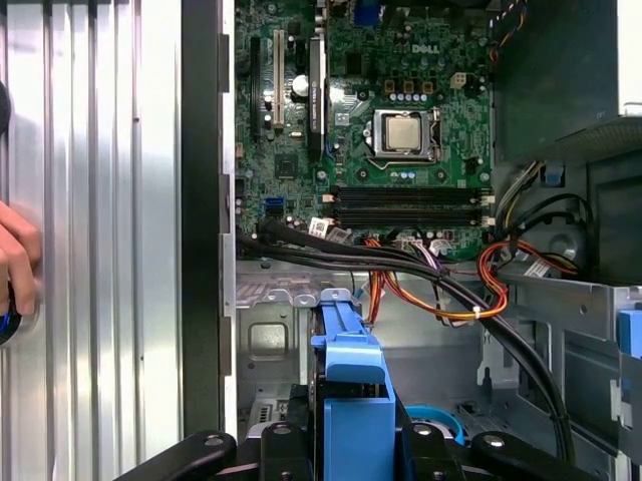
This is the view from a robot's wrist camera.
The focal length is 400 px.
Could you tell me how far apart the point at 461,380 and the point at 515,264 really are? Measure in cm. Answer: 12.8 centimeters
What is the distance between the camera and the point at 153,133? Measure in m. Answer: 0.374 meters
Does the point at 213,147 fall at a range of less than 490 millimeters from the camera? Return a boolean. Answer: true
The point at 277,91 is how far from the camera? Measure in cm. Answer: 35.5 centimeters
